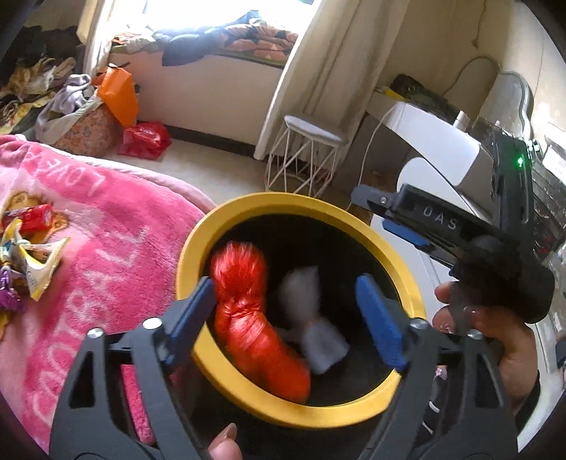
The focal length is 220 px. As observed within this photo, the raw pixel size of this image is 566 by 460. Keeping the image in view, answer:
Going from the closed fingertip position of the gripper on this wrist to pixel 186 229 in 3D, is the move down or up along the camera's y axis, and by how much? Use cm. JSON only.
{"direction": "up", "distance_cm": 3.0}

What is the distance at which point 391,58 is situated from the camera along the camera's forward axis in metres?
0.895

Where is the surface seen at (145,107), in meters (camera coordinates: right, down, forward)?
(-0.980, -0.840, 1.158)

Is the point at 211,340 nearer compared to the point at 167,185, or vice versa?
the point at 211,340

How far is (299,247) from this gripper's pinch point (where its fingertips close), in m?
0.183

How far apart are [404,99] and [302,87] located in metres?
0.557

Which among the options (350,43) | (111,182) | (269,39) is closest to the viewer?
(111,182)

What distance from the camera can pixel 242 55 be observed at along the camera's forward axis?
38.45 inches

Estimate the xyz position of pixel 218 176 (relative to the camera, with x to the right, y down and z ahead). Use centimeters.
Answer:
(-36.7, -28.2, 119.2)

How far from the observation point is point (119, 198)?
210 mm

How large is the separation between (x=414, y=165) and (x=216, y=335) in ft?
2.406

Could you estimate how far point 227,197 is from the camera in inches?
42.74

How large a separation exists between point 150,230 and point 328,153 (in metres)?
1.042

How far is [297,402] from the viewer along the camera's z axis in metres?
0.121

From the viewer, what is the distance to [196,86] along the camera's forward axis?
1107mm

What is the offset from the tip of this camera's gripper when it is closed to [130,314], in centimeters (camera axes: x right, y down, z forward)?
(-12.7, 3.9, 0.7)

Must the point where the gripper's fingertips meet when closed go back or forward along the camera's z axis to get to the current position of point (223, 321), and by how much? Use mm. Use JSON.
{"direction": "forward", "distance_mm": 25}

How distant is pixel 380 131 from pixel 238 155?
3.123 feet

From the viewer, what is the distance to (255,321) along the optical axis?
0.520 ft

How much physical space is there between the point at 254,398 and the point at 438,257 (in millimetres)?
207

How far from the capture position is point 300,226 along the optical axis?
0.301m

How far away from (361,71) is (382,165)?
62.7 centimetres

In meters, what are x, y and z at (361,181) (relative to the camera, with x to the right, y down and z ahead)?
(0.478, -0.268, 1.245)

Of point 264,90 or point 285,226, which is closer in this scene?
point 285,226

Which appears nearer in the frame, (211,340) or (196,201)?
(211,340)

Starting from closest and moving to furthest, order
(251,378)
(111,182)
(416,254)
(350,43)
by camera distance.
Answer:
(251,378)
(111,182)
(416,254)
(350,43)

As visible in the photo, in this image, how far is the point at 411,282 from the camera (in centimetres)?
23.9
